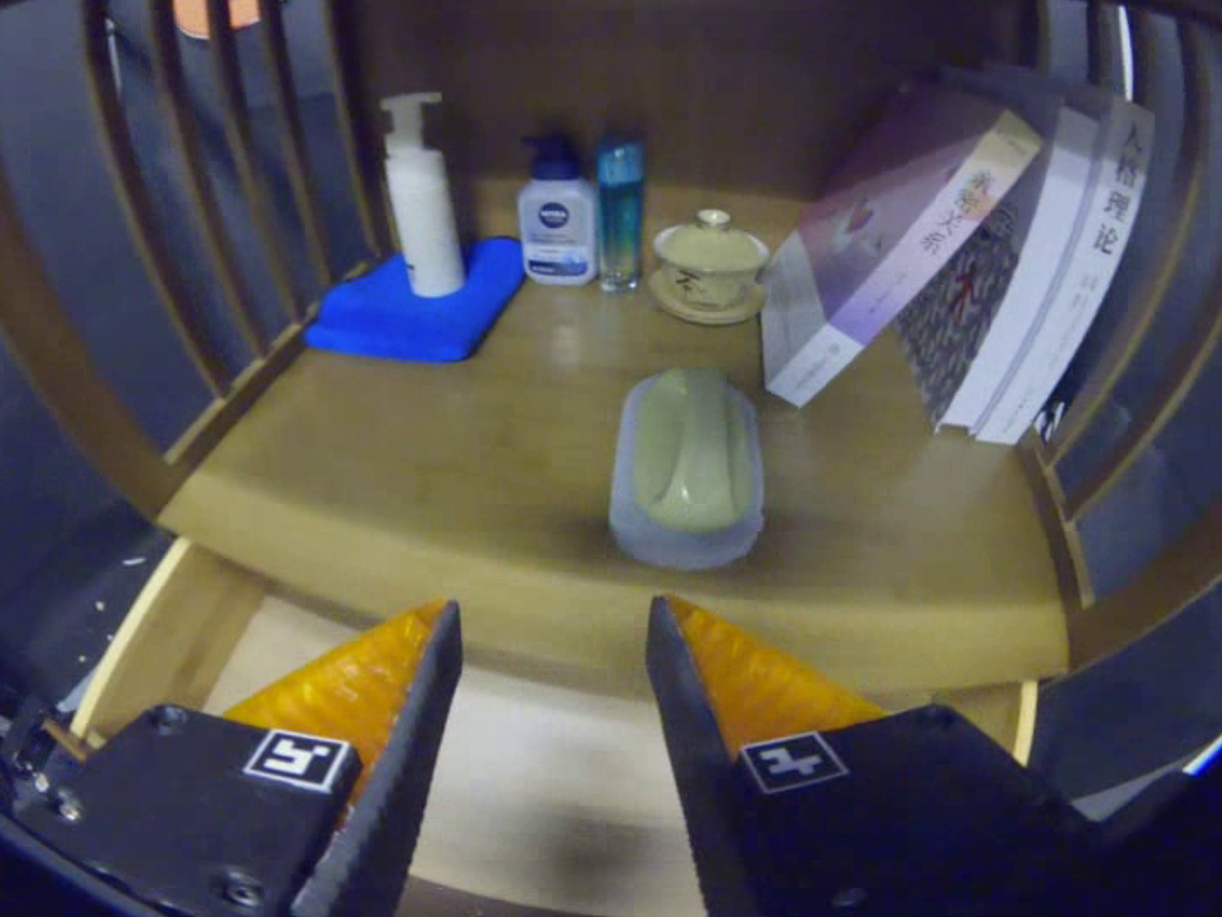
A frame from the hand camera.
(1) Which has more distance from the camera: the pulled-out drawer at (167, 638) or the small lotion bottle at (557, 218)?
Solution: The small lotion bottle
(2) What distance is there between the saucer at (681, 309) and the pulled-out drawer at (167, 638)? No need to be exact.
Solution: About 44 centimetres
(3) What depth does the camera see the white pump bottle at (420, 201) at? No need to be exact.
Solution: About 38 centimetres
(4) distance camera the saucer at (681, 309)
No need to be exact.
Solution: About 39 centimetres
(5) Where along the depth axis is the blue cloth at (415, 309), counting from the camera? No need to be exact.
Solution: About 39 centimetres
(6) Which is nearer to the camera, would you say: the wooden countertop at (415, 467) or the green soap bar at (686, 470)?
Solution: The green soap bar
